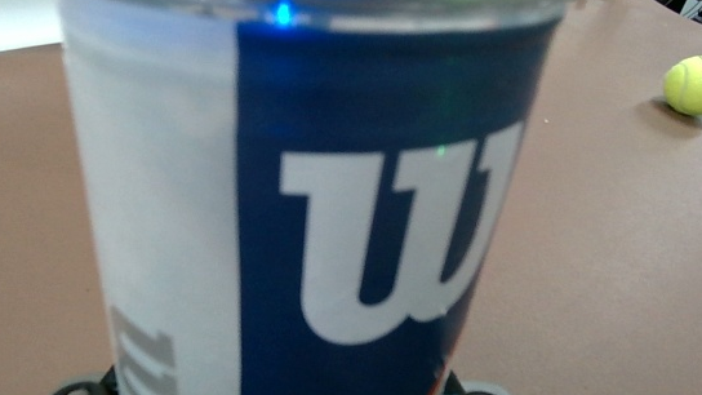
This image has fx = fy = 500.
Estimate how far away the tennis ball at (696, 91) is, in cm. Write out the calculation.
Actual span ≈ 6.7 cm
Edges: (696, 56), (696, 115)
Span in pixels = 115 - 56 = 59 px
Depth = focal length × actual span / span in pixels = 500 × 6.7 / 59 = 56.8 cm
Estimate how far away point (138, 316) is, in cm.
7.8
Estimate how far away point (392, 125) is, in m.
0.060
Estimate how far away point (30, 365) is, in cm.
22.1
